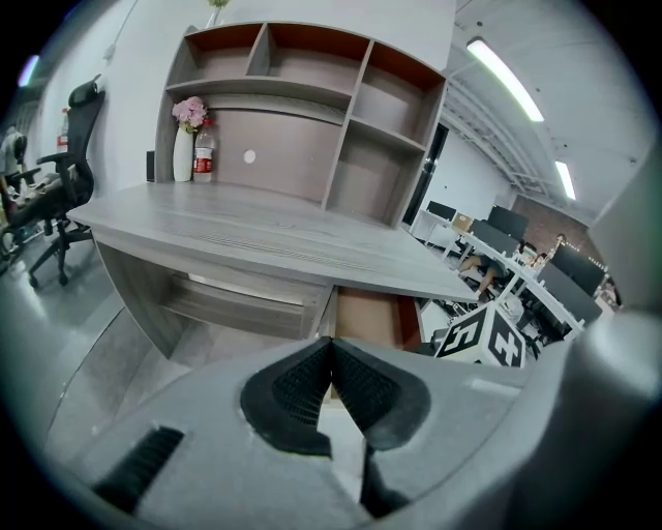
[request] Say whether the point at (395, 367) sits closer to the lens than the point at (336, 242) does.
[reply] Yes
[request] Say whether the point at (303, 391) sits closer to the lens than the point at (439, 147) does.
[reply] Yes
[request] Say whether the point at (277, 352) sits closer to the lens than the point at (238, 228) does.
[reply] Yes
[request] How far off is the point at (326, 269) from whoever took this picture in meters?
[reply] 0.194m
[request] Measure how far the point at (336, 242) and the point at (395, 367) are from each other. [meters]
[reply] 0.232m
